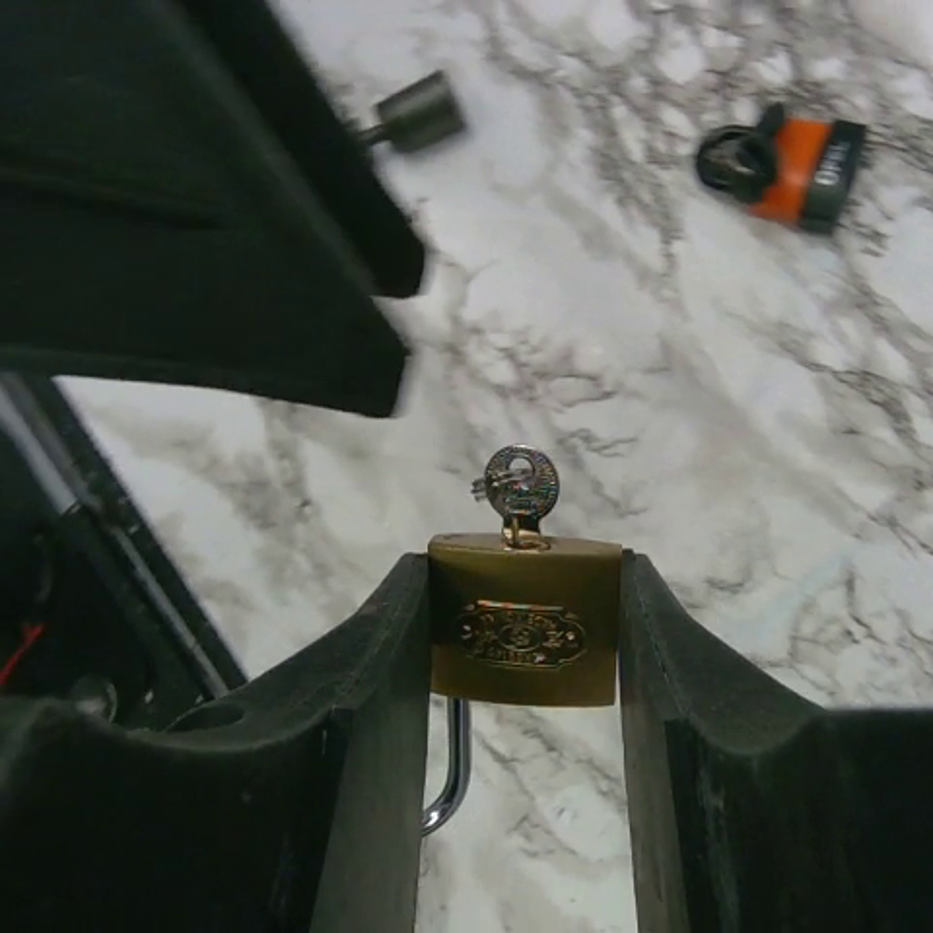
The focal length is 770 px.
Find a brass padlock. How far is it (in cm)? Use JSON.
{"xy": [523, 601], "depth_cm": 13.9}
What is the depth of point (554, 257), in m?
0.368
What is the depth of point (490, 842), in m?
0.331
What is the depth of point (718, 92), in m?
0.361
